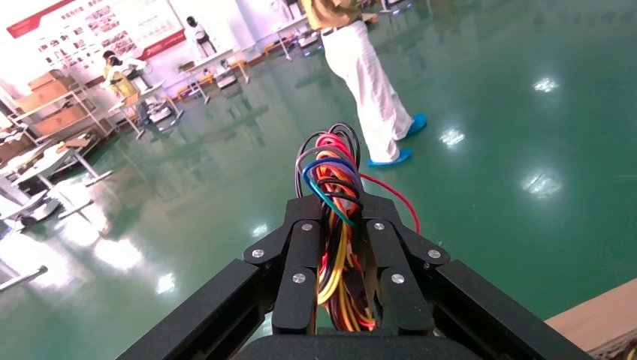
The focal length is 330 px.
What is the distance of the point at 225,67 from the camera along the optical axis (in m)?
5.384

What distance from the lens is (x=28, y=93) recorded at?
4.597 meters

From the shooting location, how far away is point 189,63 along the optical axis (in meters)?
5.206

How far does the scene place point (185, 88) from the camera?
522.3 centimetres

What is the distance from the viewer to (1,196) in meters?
3.591
